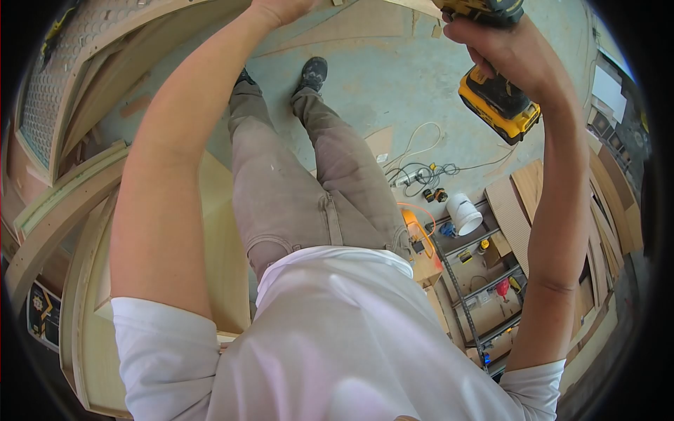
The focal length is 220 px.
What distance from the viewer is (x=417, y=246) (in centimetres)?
159.0

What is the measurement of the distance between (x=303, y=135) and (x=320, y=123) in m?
0.440

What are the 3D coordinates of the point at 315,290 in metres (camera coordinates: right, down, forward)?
(-0.015, 0.104, 0.257)

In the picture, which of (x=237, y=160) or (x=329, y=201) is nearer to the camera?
(x=329, y=201)

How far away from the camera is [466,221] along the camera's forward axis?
1.603m

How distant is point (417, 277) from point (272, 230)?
149.4 centimetres

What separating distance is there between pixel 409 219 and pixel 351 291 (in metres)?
1.471

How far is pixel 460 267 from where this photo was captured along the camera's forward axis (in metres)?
1.981

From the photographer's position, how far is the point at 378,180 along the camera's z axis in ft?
1.630

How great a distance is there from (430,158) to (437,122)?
0.304m

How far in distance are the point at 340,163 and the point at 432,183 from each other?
1.342m

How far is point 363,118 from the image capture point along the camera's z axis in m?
1.103

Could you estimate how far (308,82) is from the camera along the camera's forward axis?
2.658ft

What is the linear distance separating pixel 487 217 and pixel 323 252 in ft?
8.205

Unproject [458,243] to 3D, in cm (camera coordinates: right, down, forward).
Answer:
(155.0, 42.0, 221.1)

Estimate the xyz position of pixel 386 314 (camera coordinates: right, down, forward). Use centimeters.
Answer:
(6.4, 11.6, 20.8)

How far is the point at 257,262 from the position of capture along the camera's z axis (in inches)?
16.55

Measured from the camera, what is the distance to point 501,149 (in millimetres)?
1476

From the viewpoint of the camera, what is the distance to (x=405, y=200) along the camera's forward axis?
1.702 m
